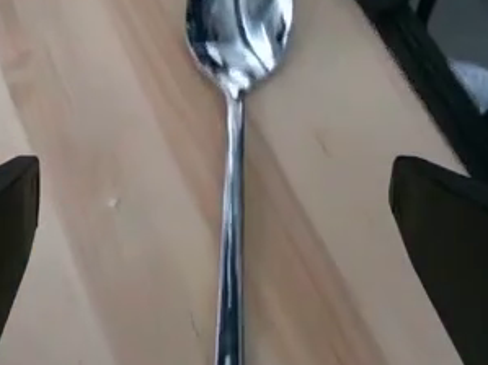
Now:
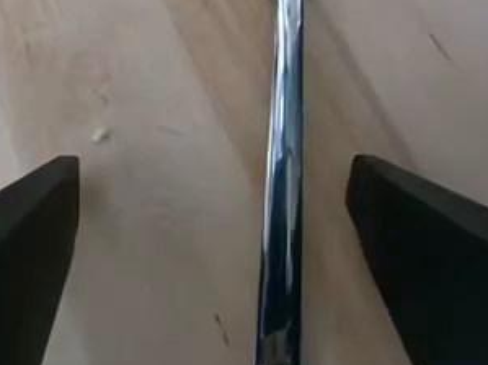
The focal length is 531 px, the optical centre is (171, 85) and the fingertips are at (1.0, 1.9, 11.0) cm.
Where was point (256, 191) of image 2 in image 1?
[214, 240]
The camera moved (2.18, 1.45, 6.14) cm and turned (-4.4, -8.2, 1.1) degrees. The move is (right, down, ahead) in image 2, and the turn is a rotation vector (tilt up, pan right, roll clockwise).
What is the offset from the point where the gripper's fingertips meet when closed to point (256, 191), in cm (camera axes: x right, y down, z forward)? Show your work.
In image 1: (214, 240)
Lens distortion: small
With the camera's turn undone = (214, 240) rotated by (4.4, 8.2, -1.1) degrees = (293, 198)
Parallax in x = 293 - 256 = 37 px
Pixels from centre = 293 - 171 = 122 px
Depth = (focal length * move right - pixels from centre * move ahead) / parallax = (531 * 2.18 - 122 * 6.14) / 37 = (1157.58 - 749.08) / 37 = 408.5 / 37 = 11.0 cm
Right of the camera = (x - centre x) * depth / focal length = (256 - 171) * 11.0 / 531 = 1.8 cm
Down from the camera = (y - centre y) * depth / focal length = (191 - 85) * 11.0 / 531 = 2.2 cm
Offset = (right, down, depth) - fingertips = (1.8, 2.2, 11.0) - (1.0, 1.9, 11.0) = (0.8, 0.3, 0.0) cm
Is that point where the fingertips would close? yes
